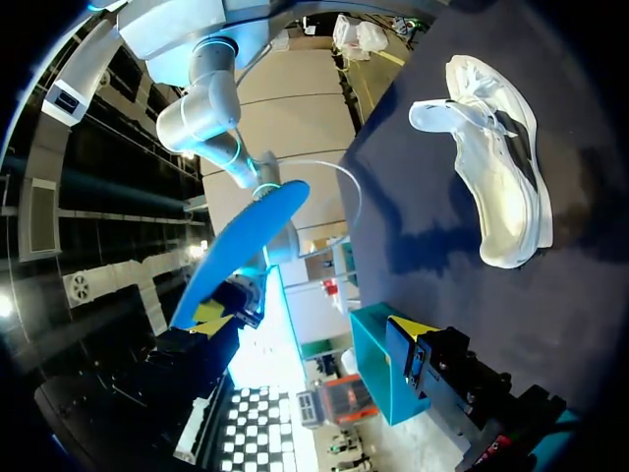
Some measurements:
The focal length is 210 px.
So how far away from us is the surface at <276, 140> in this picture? 2.09 m
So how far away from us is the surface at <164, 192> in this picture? 4.63 m
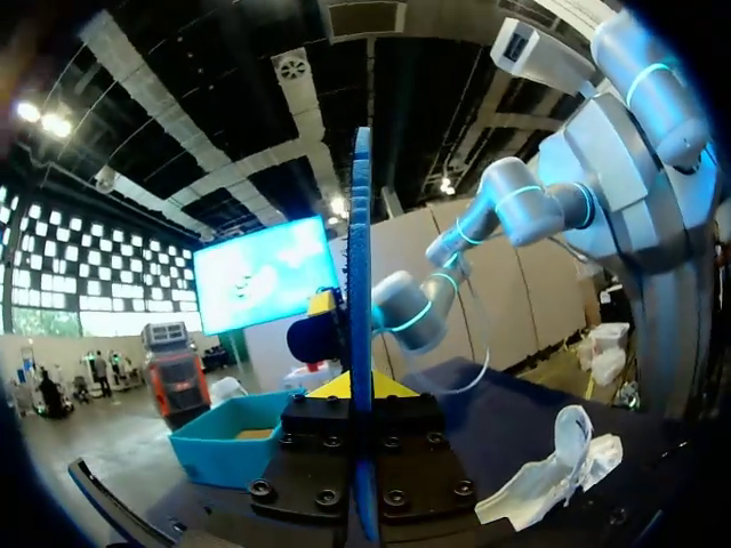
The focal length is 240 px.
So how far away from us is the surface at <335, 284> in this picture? 1.60 m
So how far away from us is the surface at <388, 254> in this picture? 2.32 m
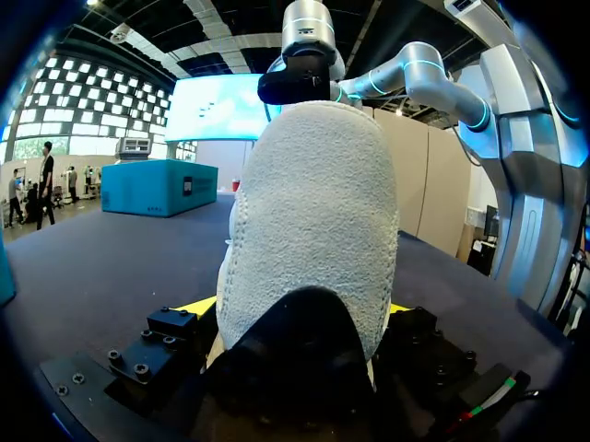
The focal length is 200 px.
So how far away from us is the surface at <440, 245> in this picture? 2.18 m
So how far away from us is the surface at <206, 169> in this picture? 0.61 m
